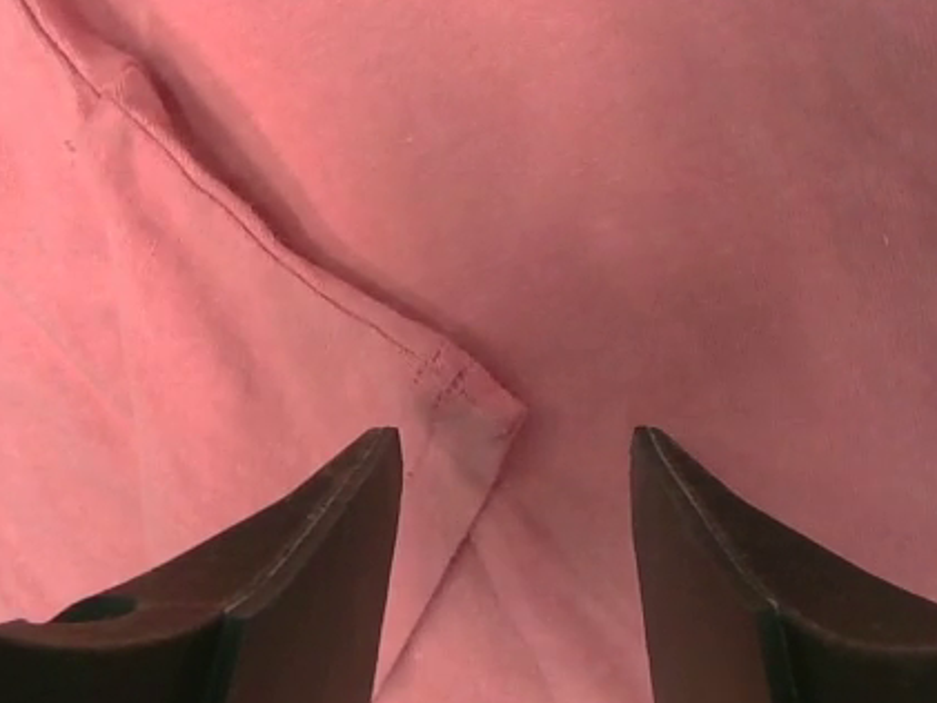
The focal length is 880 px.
Looking at the image, how far left or right of the fingertips is the fabric at [257, 127]?
A) left by 2 inches
B) right by 2 inches
A) left by 2 inches
